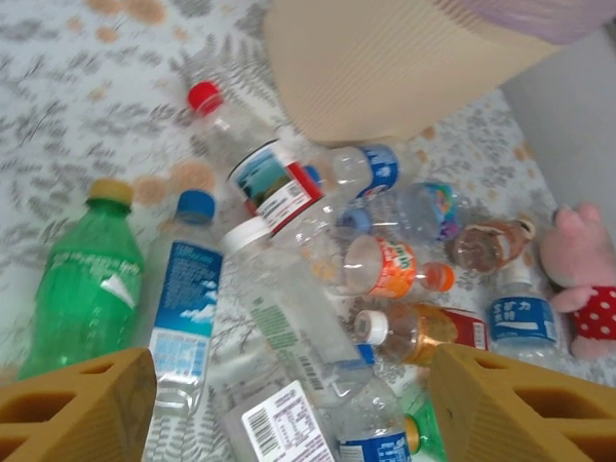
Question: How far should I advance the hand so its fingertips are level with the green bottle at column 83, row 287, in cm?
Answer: 13 cm

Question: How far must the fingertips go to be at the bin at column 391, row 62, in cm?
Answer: 31 cm

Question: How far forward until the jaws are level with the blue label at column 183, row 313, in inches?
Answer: 6 in

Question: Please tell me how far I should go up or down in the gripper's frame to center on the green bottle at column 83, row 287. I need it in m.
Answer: 0.07 m down

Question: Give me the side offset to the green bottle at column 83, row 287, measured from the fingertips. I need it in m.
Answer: 0.12 m to the left

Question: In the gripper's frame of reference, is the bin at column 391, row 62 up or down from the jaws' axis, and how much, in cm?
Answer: 4 cm up

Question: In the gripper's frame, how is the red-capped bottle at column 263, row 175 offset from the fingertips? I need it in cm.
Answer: 2 cm to the left, 4 cm down and 25 cm forward

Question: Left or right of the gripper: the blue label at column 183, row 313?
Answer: left

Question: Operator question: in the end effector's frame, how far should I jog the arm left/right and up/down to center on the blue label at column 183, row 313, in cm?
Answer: 7 cm to the left and 10 cm down

